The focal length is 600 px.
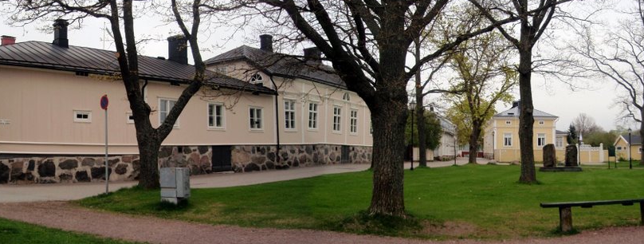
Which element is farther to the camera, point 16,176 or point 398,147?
point 16,176

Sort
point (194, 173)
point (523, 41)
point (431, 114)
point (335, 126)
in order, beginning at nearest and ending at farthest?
point (523, 41) < point (194, 173) < point (335, 126) < point (431, 114)

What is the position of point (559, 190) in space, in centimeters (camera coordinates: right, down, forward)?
(669, 193, 1735)

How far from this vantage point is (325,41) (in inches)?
406

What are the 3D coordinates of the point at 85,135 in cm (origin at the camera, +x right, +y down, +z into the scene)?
(-883, 49, 2200)

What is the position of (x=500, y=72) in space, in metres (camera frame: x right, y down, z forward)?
(5.75, -1.60, 19.70)

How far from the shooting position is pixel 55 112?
21232mm

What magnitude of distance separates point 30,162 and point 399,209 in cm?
1496

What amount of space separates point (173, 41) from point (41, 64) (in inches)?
360

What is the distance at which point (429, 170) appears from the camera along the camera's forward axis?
28079 mm

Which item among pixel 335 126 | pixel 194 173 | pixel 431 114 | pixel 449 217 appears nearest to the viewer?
pixel 449 217

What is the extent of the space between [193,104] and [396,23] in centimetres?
1675

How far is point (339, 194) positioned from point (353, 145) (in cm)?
2121

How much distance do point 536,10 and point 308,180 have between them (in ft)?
35.1

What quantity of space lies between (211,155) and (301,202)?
13.6m

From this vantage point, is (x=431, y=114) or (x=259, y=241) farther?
(x=431, y=114)

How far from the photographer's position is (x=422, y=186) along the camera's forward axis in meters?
18.3

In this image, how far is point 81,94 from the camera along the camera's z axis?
865 inches

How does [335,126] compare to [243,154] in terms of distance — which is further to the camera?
[335,126]

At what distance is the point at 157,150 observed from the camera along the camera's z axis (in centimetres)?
1607

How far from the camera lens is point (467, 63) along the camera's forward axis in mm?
32091

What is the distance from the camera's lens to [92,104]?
2229cm

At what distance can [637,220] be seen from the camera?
1204cm
